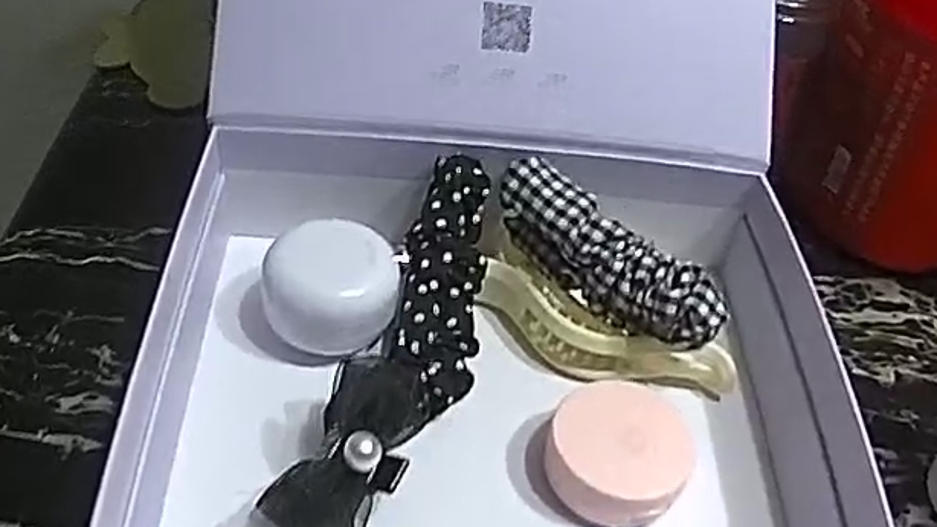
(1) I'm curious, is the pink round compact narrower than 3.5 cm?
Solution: nope
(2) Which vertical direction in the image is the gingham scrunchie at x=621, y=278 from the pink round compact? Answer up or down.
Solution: up
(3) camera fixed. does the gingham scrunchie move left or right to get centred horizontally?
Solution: left
